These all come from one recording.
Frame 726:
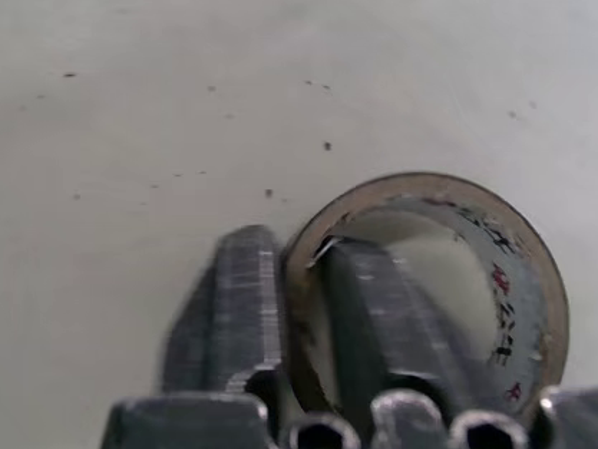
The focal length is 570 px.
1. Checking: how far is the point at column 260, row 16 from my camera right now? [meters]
0.119 meters
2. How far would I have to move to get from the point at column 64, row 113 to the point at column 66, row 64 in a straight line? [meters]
0.011 meters
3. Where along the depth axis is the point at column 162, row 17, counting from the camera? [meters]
0.115 meters
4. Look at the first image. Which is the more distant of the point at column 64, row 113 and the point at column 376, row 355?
The point at column 64, row 113
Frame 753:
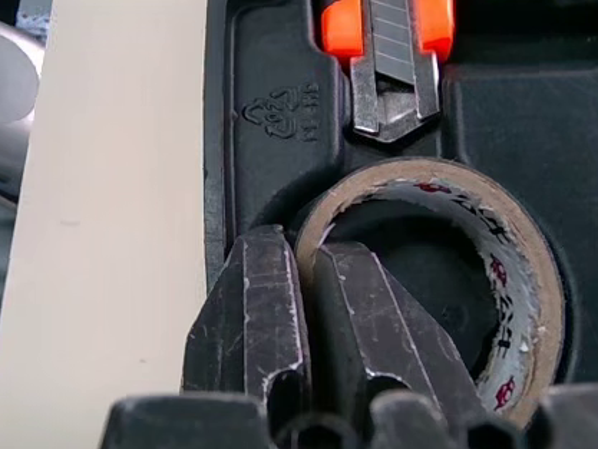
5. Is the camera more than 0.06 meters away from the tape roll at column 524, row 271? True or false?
True
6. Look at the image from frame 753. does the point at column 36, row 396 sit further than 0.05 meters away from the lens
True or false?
True
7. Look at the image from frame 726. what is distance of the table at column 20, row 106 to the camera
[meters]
0.106 meters
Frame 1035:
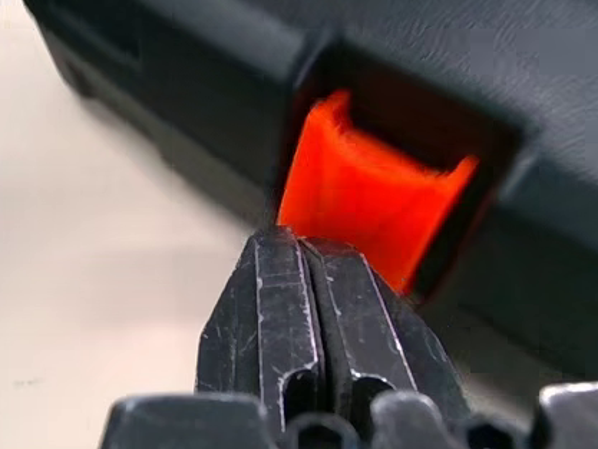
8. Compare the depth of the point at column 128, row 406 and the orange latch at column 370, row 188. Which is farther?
The orange latch at column 370, row 188
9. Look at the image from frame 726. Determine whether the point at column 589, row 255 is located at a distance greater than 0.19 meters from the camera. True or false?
False
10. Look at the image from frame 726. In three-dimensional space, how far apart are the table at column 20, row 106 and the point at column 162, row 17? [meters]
0.034 meters
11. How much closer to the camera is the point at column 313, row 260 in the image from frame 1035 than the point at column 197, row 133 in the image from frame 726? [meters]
0.020 meters
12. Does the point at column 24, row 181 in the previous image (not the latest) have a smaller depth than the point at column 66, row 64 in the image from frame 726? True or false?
False
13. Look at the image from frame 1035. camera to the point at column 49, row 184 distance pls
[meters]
0.173 meters
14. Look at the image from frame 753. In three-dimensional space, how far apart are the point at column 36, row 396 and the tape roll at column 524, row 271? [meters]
0.104 meters
